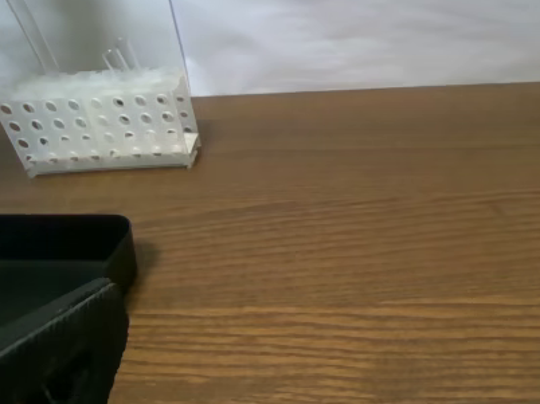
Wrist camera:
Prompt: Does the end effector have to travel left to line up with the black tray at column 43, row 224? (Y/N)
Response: Y

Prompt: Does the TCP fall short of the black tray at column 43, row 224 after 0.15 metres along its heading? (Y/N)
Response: Y

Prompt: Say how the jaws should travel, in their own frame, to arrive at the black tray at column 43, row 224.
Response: 0.234 metres to the left, 0.126 metres down, 0.205 metres forward

